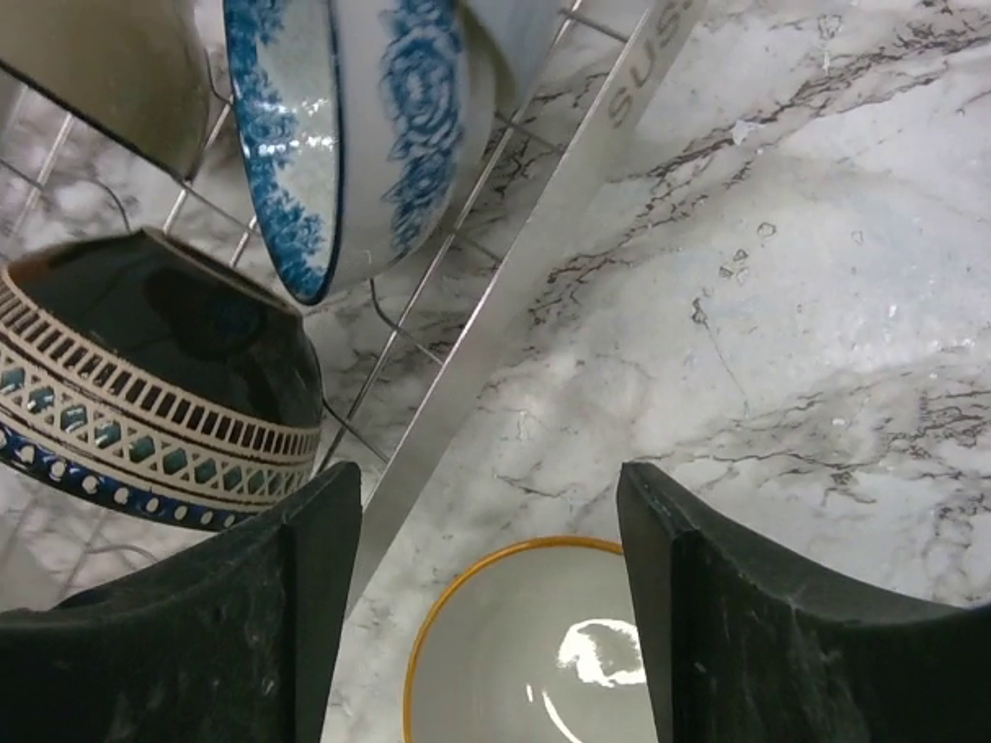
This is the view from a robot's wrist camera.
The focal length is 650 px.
Query: Tell the distance of the fingers tips to the white bowl at [526, 689]. Use a full sentence.
Result: The straight-line distance between the gripper tips and the white bowl at [526, 689] is 103 millimeters.
Query: How distant is the rack at [487, 237] from the gripper fingertips? Use a full sentence.
Result: From the fingertips, the distance to the rack at [487, 237] comes to 136 millimeters.
Query: Camera-to-blue-patterned bowl at [351, 90] range? Use a full sentence.
Result: By my estimate, the blue-patterned bowl at [351, 90] is 131 millimeters from the camera.
